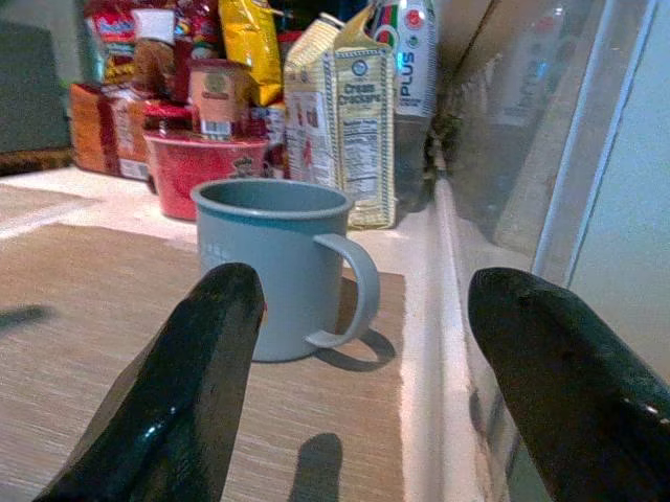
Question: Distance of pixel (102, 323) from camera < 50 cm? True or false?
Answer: True

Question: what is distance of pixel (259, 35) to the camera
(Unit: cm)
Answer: 52.5

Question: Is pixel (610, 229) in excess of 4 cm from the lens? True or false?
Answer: True

